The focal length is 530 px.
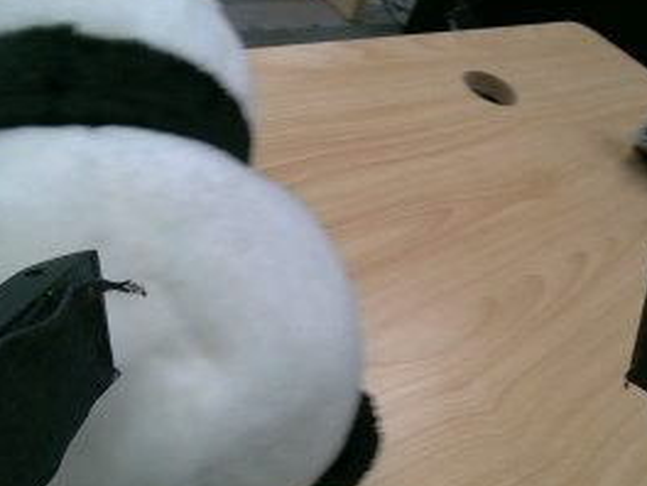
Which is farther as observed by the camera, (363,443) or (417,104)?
(417,104)

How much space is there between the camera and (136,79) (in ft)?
0.488

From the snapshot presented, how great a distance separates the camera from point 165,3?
167mm

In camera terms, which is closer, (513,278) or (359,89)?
(513,278)

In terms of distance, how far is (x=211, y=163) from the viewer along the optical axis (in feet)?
0.448

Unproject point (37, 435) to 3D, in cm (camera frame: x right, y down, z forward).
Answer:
(-3.7, 2.5, 6.8)

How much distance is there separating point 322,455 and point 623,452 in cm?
18.5

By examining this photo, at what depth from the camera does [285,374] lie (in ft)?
0.402

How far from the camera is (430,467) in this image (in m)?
0.215

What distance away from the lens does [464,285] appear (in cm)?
28.9

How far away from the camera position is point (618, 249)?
351 millimetres

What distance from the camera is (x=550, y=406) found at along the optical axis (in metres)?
0.251

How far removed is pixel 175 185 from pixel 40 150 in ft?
0.101

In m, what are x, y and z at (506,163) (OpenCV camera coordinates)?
(0.130, -0.057, 0.383)

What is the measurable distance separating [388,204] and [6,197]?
0.759ft

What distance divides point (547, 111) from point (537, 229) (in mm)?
162

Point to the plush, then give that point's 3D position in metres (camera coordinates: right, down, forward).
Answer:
(101, 212), at (-0.049, -0.007, 0.116)

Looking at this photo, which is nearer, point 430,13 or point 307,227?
point 307,227
